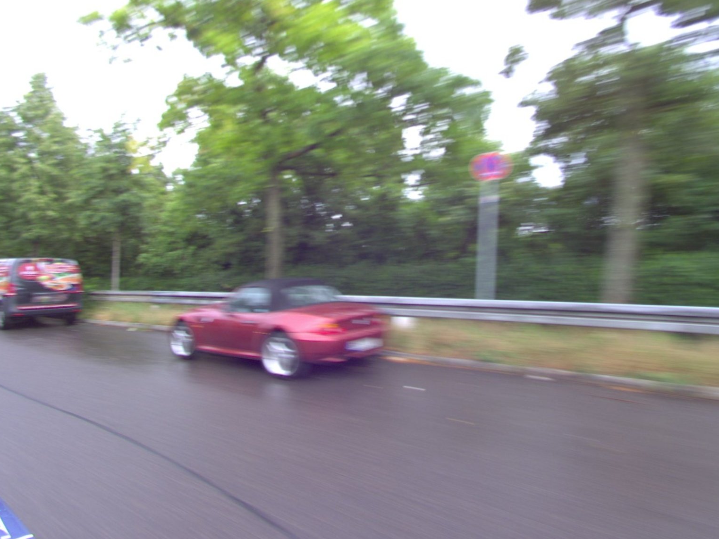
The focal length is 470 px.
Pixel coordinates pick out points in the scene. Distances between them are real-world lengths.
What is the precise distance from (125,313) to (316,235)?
229 inches

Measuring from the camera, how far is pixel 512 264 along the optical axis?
38.1ft

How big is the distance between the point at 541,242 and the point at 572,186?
195 centimetres

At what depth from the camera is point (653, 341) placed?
18.2ft

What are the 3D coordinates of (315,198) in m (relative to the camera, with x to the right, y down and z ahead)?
(-1.54, -2.43, 16.48)

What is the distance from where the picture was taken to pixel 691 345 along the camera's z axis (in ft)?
17.7

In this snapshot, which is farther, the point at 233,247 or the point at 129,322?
the point at 233,247

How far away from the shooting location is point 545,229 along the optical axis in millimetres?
10296

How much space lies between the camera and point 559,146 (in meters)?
7.78

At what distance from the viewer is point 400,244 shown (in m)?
13.1

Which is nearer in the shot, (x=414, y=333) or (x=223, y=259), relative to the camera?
(x=414, y=333)

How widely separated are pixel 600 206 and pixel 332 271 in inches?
290

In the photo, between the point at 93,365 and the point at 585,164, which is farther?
the point at 93,365

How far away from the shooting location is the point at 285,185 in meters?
10.9

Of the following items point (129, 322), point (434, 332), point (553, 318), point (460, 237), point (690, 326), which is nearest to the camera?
point (690, 326)

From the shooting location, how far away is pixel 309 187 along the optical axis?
54.1 ft

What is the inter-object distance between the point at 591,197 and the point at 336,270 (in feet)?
23.0

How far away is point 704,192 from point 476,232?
587 cm

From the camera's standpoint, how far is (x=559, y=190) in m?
10.2

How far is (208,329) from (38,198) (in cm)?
1364

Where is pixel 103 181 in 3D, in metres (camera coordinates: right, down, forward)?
(-7.73, -2.61, 14.19)

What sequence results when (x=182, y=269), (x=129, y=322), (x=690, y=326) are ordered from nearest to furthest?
(x=690, y=326) → (x=129, y=322) → (x=182, y=269)

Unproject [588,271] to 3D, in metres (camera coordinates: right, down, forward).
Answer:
(4.73, 0.03, 9.70)
